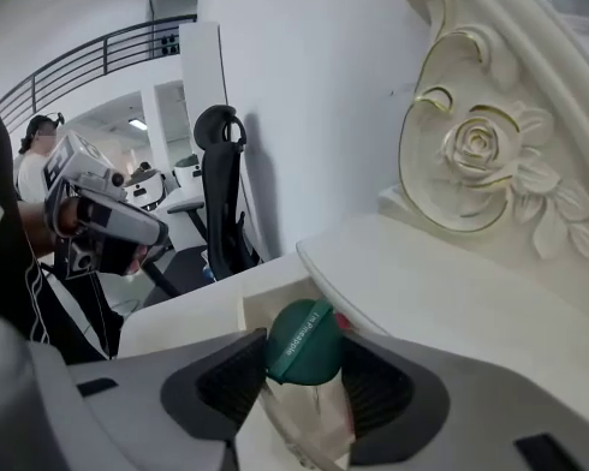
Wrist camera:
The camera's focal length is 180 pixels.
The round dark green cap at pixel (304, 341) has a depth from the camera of 3.5 inches.
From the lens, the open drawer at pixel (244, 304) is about 6.0 inches away.
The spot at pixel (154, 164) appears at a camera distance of 95.5 inches.
